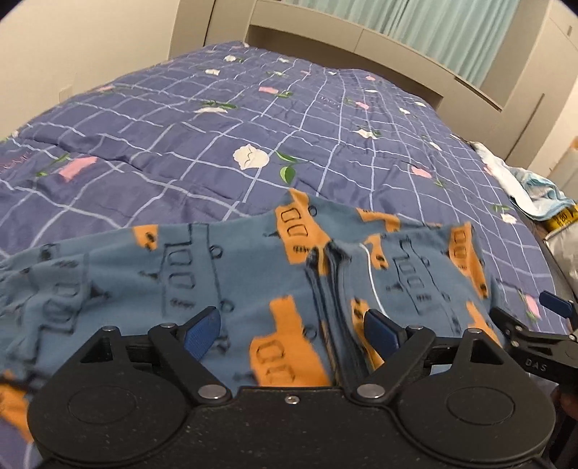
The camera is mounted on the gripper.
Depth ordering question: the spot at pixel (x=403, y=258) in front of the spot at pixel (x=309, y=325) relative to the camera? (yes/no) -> No
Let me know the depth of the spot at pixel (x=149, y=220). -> Around 7.6 inches
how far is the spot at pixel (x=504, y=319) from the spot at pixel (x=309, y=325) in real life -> Around 7.6 inches
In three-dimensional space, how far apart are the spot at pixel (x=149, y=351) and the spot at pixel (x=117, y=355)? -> Around 0.5 inches
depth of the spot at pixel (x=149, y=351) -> Around 3.0 inches
